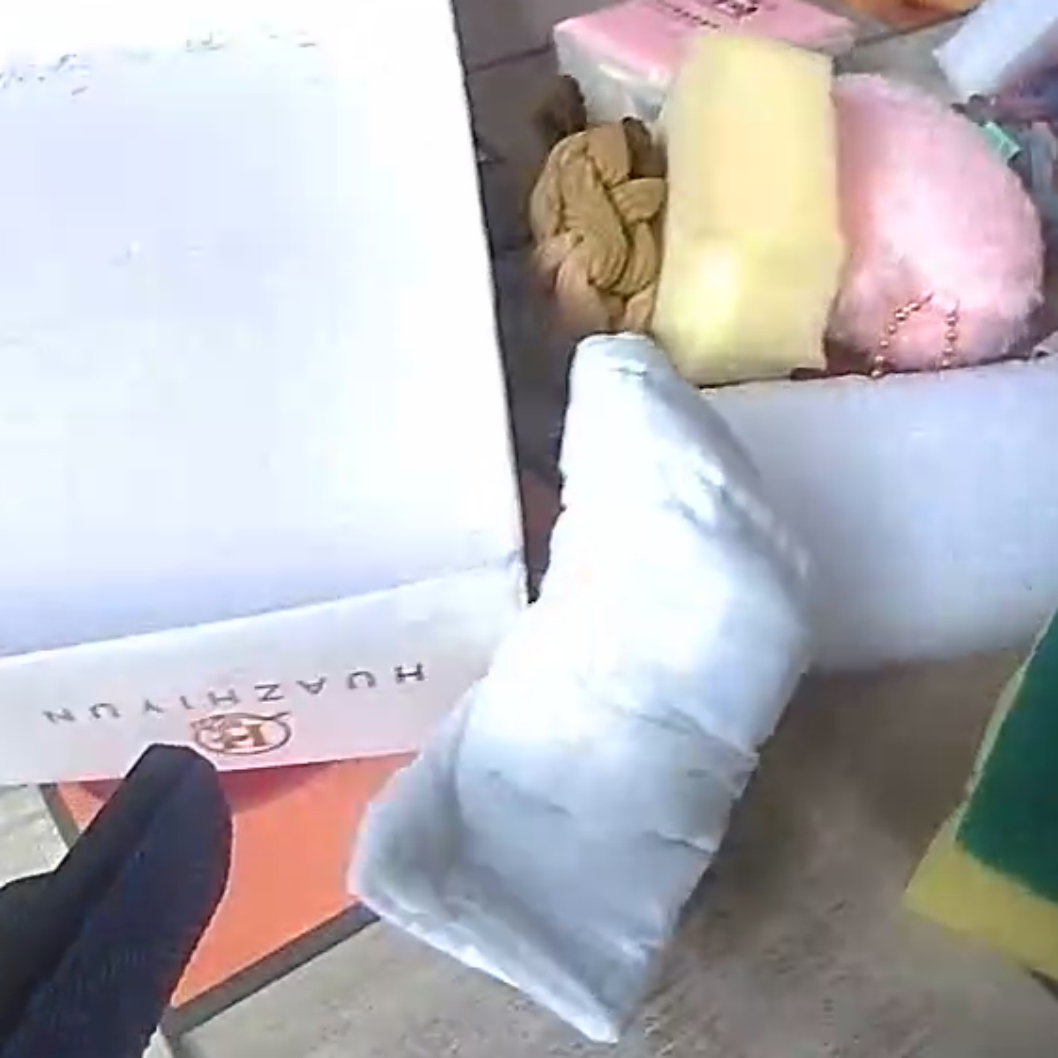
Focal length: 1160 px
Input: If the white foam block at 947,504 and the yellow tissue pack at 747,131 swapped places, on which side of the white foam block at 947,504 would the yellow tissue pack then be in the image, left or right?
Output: right
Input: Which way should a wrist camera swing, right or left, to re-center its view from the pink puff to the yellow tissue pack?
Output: left
